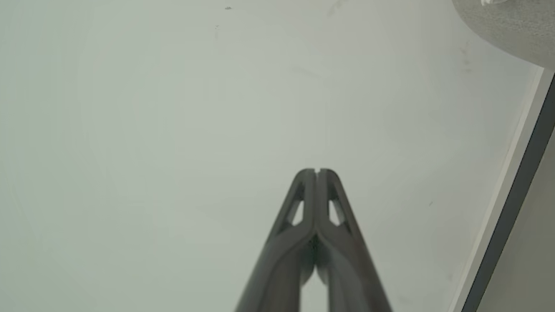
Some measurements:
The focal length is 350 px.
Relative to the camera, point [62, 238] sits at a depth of 75 centimetres.
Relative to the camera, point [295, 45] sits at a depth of 55 centimetres.
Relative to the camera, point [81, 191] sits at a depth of 70 centimetres.
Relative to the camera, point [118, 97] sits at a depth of 61 centimetres.
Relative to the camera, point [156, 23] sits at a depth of 55 centimetres.
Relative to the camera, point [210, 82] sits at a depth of 59 centimetres.
